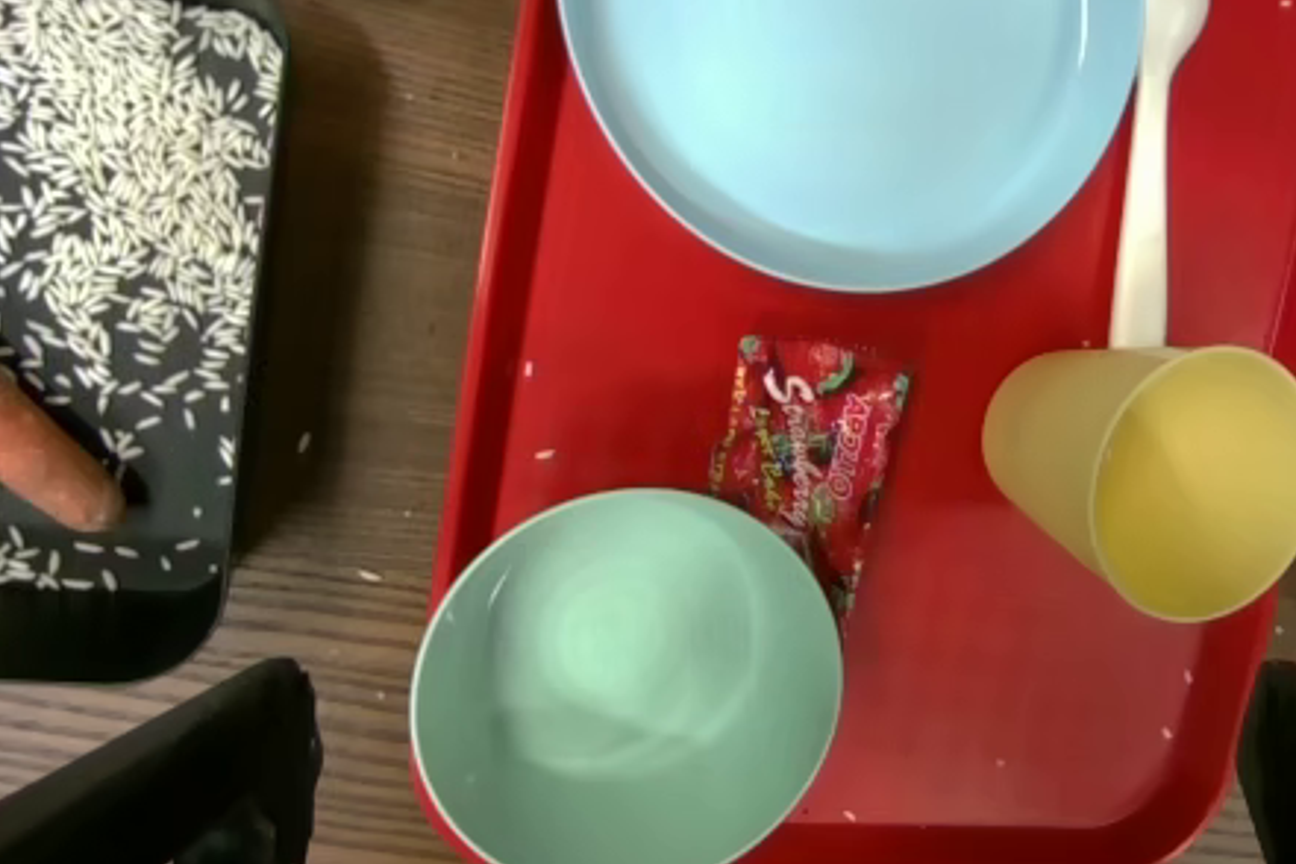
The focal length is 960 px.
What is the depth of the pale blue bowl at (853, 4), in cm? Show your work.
True span ≈ 17.9 cm
Edge pixels: (577, 66), (1132, 66)
Span in the image = 1132 - 577 = 555 px
Distance = focal length × true span / span in the image = 960 × 17.9 / 555 = 31.0 cm
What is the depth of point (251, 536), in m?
0.280
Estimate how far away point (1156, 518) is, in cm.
30.6
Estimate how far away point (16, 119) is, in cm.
24.9
